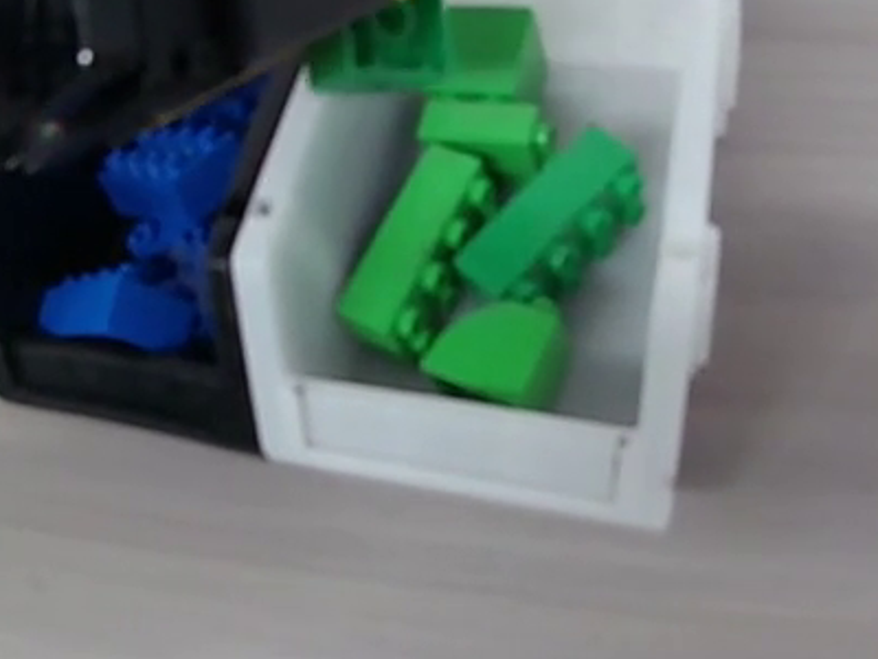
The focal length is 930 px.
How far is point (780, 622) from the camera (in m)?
0.248
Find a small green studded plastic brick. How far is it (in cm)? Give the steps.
Location: (398, 299)
Opposite edges: (373, 344), (475, 157)
Apparent size = √((475 − 373)² + (344 − 157)²) = 213 px
Physical size ≈ 6.7 cm
Distance from the camera = focal length × physical size ÷ apparent size = 930 × 6.7 ÷ 213 = 29.3 cm
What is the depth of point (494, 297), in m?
0.266
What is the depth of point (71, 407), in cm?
29.3
